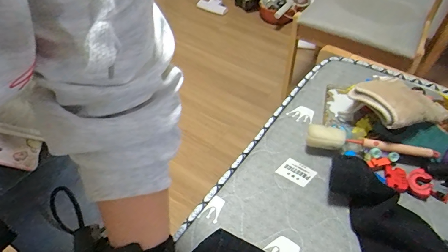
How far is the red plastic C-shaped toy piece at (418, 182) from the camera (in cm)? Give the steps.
Edges: (421, 168), (421, 197)
Actual span ≈ 5.7 cm
Apparent span = 197 − 168 = 29 px
Focal length ≈ 310 px
Depth = focal length × actual span ÷ apparent span = 310 × 5.7 ÷ 29 = 60.9 cm
